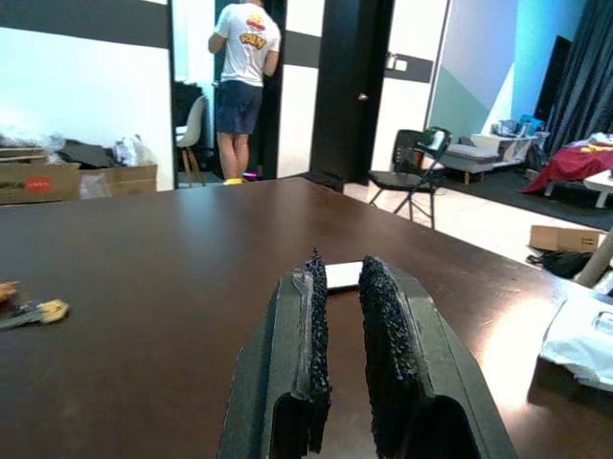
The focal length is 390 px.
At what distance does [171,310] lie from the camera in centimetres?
37.5

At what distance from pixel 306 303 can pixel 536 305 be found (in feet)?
1.479

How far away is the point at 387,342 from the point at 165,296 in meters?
0.363

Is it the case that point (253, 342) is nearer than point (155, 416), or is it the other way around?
point (253, 342)

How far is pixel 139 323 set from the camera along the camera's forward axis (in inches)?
13.69

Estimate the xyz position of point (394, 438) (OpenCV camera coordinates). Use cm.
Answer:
(1.7, 4.1, 7.3)

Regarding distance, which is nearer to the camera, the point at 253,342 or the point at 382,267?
the point at 253,342

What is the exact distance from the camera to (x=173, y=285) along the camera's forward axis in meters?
0.421

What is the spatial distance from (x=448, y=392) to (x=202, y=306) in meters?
0.350

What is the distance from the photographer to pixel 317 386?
0.221 ft

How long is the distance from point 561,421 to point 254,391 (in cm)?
31.1

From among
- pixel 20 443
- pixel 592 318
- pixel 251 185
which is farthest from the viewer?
pixel 251 185

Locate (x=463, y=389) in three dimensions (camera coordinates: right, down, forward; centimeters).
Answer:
(2.7, 2.9, 6.7)

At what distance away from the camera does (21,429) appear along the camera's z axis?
234 mm

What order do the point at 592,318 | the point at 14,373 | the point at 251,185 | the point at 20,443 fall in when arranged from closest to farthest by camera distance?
the point at 20,443 → the point at 14,373 → the point at 592,318 → the point at 251,185

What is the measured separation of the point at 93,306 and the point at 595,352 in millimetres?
438

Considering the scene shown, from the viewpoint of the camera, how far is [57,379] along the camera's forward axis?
275mm

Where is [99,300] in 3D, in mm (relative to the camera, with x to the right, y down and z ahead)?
(-201, 73, 373)

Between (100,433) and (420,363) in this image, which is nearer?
(420,363)

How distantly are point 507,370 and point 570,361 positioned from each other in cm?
4.7

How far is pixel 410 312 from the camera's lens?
82 millimetres

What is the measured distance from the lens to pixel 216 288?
1.395 feet

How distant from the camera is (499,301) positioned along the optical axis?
0.446 metres
